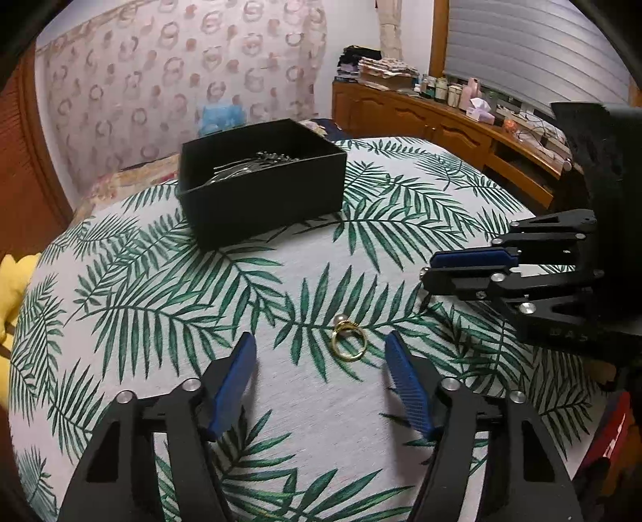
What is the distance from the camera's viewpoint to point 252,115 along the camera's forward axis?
1.650 meters

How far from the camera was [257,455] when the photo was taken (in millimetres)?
94

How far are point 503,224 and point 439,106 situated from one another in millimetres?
1359

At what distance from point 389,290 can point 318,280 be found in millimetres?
49

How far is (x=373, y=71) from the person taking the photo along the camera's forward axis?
4.139 feet

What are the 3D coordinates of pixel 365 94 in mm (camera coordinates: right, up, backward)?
(332, 1324, -1465)

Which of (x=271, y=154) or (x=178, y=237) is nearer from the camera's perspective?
(x=178, y=237)

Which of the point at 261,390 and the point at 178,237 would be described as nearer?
the point at 261,390

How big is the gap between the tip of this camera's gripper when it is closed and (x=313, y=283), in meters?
0.044

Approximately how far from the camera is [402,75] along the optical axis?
1.208 metres

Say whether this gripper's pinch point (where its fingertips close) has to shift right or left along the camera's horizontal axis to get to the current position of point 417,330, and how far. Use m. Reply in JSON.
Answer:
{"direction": "right", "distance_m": 0.060}

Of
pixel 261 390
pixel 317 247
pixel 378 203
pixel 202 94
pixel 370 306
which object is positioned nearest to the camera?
pixel 261 390

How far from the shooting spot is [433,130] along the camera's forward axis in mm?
1130

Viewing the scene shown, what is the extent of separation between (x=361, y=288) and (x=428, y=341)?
5.6 centimetres

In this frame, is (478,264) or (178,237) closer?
(478,264)

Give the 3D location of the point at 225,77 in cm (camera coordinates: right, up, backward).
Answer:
(-72.9, 149.4, -133.9)

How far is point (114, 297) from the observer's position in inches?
5.83

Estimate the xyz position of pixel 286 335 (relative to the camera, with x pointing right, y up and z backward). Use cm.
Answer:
(-2.0, -3.6, -13.9)

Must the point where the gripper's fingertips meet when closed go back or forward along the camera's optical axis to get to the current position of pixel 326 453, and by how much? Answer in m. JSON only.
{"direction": "back", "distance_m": 0.034}

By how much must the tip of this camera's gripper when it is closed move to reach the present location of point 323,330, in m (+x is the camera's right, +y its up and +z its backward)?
(0.002, 0.001, -0.012)

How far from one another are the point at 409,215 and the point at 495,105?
1555 mm

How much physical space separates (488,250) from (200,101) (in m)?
2.080

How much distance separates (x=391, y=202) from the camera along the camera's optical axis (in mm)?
230

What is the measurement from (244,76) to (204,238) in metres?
2.003

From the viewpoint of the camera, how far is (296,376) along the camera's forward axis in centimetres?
12.4

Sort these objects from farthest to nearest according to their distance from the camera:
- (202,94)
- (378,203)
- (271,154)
(202,94) > (271,154) > (378,203)

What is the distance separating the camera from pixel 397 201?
9.17 inches
